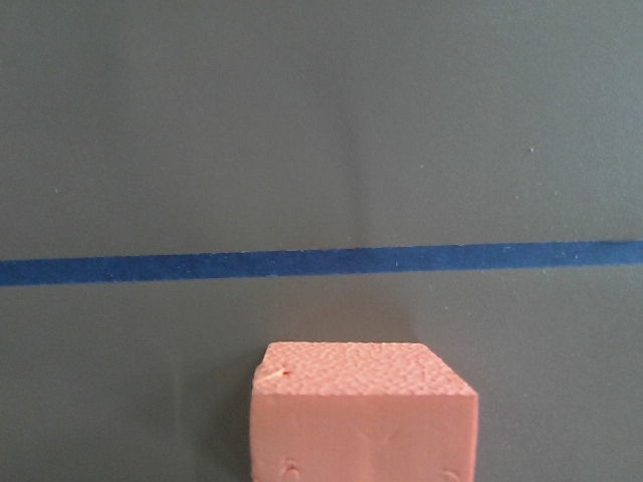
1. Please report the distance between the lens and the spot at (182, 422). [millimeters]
The estimated depth of the spot at (182, 422) from the camera is 178 mm.
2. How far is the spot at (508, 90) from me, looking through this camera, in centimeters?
Looking through the camera, the spot at (508, 90) is about 18.1 cm away.
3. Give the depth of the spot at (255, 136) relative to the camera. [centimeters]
Along the camera's viewing axis, the spot at (255, 136) is 17.8 cm out.
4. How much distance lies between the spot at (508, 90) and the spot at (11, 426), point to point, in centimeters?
The direct distance between the spot at (508, 90) and the spot at (11, 426) works out to 23.0 cm.
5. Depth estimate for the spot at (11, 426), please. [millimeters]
From the viewpoint of this photo, the spot at (11, 426) is 177 mm away.
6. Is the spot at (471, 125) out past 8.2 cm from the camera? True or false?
true
